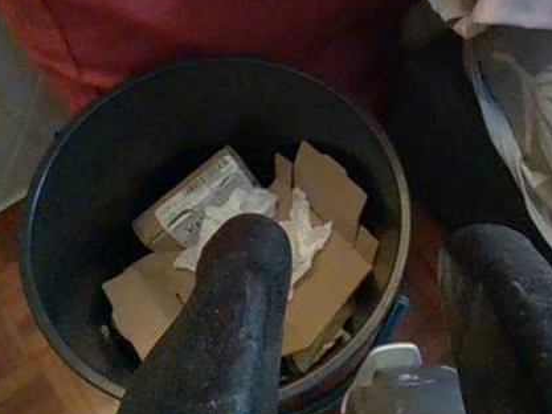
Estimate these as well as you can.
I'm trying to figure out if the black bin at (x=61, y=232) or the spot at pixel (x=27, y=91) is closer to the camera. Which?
black bin at (x=61, y=232)
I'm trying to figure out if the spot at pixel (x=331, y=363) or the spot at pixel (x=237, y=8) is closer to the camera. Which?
spot at pixel (x=331, y=363)
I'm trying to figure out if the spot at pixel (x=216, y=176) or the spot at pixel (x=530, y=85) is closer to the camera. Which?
spot at pixel (x=530, y=85)
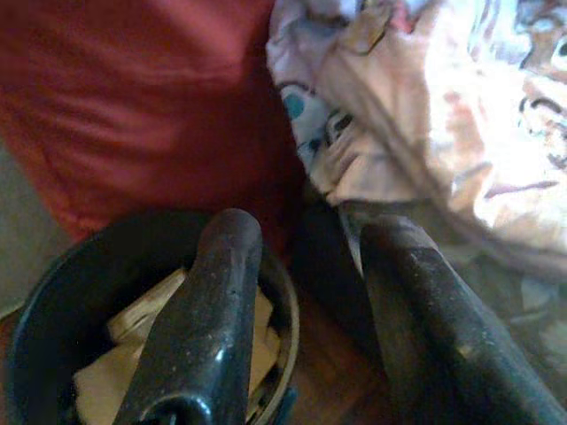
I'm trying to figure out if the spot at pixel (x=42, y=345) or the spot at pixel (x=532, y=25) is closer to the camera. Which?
spot at pixel (x=42, y=345)
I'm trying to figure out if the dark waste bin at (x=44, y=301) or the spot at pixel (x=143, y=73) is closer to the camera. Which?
spot at pixel (x=143, y=73)
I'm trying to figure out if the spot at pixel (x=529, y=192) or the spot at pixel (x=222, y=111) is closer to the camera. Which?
spot at pixel (x=529, y=192)
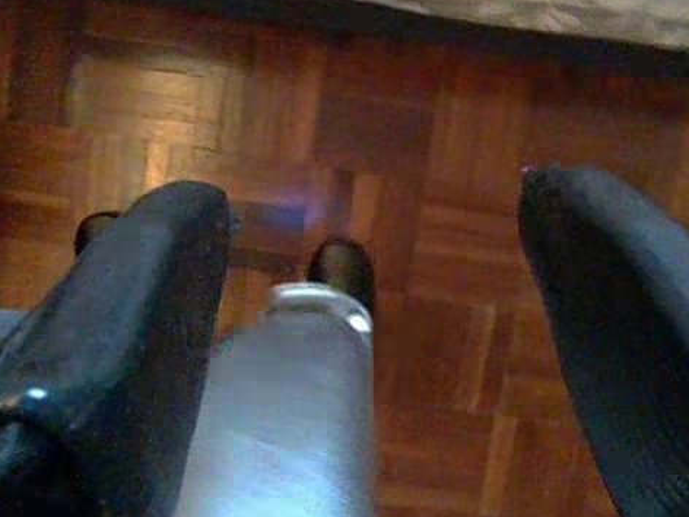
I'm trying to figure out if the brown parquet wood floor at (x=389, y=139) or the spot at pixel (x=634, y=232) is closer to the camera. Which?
spot at pixel (x=634, y=232)
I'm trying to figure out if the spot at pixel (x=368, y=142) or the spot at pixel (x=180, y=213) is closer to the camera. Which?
spot at pixel (x=180, y=213)
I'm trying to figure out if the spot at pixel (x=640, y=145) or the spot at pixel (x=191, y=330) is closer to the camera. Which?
spot at pixel (x=191, y=330)
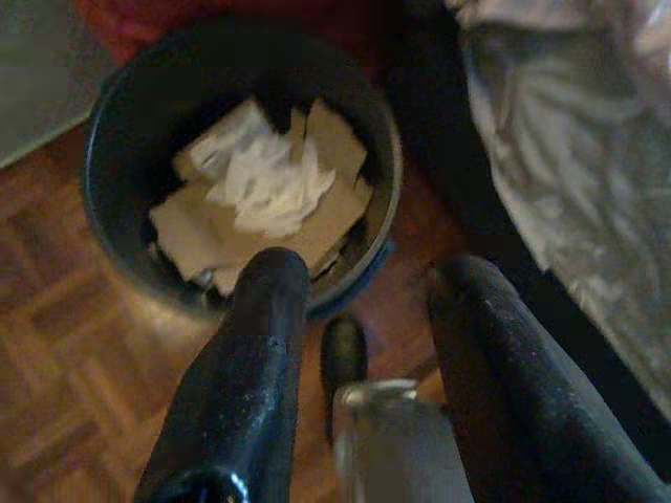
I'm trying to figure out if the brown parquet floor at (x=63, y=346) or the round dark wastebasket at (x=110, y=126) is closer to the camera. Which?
round dark wastebasket
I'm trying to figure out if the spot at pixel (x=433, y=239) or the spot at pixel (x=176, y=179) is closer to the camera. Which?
spot at pixel (x=176, y=179)
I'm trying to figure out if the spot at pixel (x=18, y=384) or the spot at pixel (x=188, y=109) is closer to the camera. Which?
spot at pixel (x=188, y=109)
